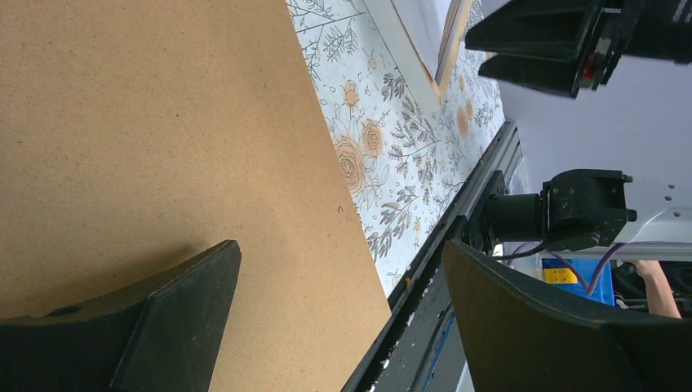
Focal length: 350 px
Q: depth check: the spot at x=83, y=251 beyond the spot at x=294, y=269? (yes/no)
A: no
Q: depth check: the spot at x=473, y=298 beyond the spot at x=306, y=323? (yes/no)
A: no
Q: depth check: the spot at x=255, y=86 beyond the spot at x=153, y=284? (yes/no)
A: yes
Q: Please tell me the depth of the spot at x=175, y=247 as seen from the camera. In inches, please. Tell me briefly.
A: I'd say 5.7 inches.
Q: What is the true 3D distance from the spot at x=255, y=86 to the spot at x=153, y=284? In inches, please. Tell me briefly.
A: About 4.9 inches apart.
